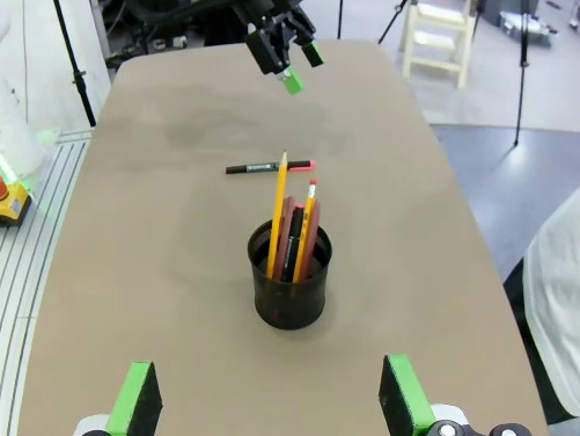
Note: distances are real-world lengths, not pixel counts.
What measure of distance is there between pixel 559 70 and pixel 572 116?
85.2 centimetres

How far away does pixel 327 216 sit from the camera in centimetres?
57.1

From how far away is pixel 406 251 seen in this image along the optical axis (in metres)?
0.531

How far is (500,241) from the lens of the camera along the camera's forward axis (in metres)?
1.778

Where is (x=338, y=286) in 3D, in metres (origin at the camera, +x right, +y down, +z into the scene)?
(0.059, 0.082, 0.496)

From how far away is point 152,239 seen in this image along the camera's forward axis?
54.4 centimetres

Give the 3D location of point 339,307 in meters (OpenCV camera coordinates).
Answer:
(0.058, 0.103, 0.477)

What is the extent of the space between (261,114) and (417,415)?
2.221ft

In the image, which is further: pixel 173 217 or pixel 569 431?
pixel 569 431

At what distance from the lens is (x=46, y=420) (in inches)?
14.63

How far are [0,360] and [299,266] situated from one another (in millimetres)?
531

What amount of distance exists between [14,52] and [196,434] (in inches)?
74.55

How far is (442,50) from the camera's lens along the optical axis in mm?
2926

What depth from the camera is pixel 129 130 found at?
2.321 ft

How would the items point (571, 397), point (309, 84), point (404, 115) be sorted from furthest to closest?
point (309, 84), point (404, 115), point (571, 397)

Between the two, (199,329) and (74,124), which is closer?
(199,329)

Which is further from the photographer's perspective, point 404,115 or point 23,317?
point 404,115

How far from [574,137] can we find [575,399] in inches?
100.60

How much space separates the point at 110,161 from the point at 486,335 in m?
0.615

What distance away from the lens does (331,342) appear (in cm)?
44.8

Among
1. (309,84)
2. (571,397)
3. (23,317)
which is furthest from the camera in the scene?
(309,84)

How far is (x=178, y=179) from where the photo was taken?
620mm

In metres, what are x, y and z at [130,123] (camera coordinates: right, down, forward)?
(-0.290, -0.177, 0.721)
